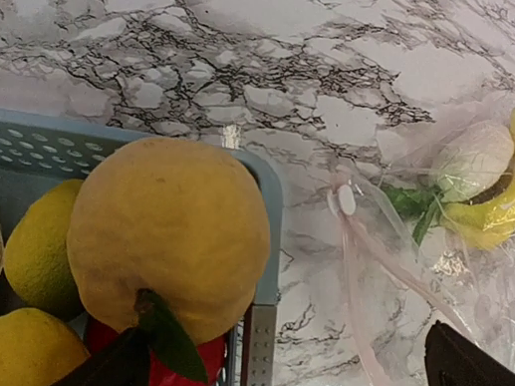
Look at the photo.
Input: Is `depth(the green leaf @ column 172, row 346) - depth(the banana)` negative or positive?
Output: negative
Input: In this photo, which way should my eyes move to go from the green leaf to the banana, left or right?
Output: right
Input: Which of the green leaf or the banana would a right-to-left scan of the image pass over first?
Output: the banana
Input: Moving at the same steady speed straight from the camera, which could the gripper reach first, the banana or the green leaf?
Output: the green leaf
